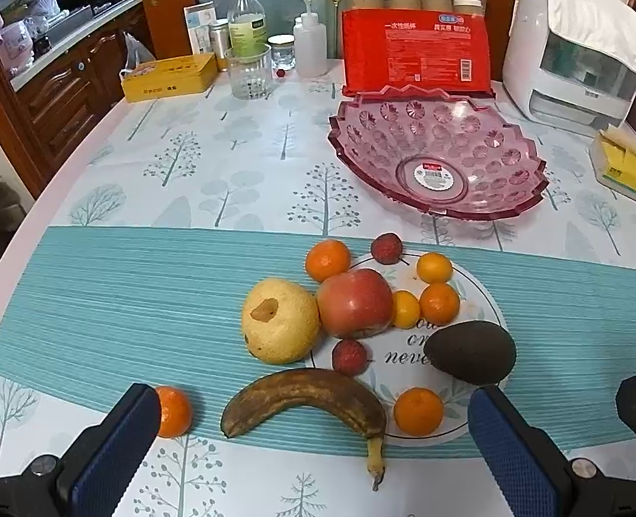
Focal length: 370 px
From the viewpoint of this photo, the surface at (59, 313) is 13.8 in away.
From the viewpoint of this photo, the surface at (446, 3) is 20.2 in away.
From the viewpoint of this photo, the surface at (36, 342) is 12.9 in away.
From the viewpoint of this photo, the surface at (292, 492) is 9.9 in away.
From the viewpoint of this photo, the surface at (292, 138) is 20.7 in away.
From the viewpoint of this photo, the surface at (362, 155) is 17.8 in away.
